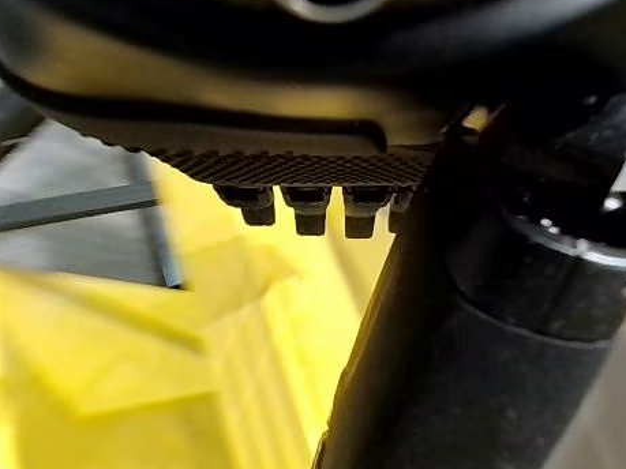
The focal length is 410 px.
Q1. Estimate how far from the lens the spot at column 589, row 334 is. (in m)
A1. 0.054 m

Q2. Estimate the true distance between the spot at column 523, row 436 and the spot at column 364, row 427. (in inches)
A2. 1.0 in

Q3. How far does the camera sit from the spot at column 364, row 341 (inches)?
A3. 2.8 in

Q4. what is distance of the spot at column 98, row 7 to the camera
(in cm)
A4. 4.5 cm

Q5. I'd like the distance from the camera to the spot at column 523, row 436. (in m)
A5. 0.060 m

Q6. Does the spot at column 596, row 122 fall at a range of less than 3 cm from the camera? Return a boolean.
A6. false

